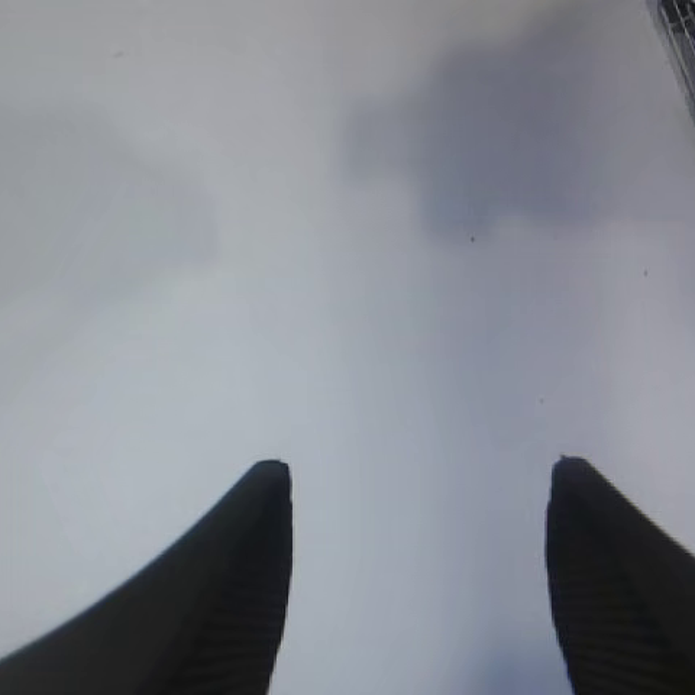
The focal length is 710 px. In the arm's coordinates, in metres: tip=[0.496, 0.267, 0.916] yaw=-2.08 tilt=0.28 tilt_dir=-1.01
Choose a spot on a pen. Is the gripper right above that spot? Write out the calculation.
Pen: at (691, 42)
Where the gripper would land: (363, 363)
Error right in the image: about 0.116 m
Error up in the image: about 0.114 m
Image right, in the arm's axes = (cos(yaw), sin(yaw)) = (cos(-2.08), sin(-2.08)) = (-0.487, -0.873)
Image up, in the arm's axes = (-sin(yaw), cos(yaw)) = (0.873, -0.487)
Move = error right * image right + error up * image up = 0.116 * (-0.487, -0.873) + 0.114 * (0.873, -0.487) = (0.043, -0.157) m
Target = tip + move = (0.496, 0.267) + (0.043, -0.157) = (0.539, 0.110) m
Distance to move = sqrt(0.043^2 + (-0.157)^2) = 0.163 m
Lined up (within 0.02 m)? 0.163 >= 0.02, so no
